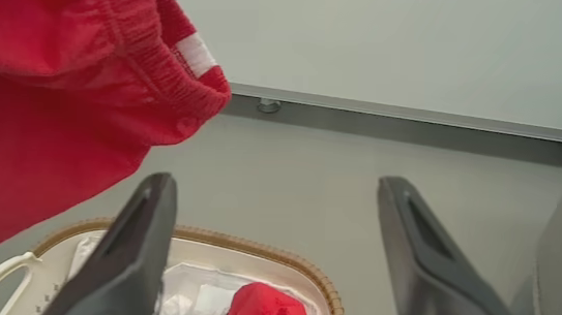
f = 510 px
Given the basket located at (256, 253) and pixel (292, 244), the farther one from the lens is pixel (292, 244).
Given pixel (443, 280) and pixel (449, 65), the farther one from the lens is pixel (449, 65).
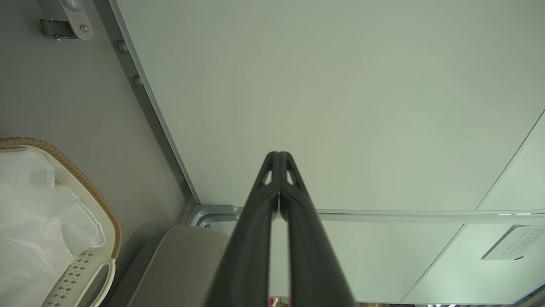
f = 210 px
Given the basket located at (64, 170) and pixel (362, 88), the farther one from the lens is pixel (362, 88).
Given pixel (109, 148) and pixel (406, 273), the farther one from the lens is pixel (406, 273).
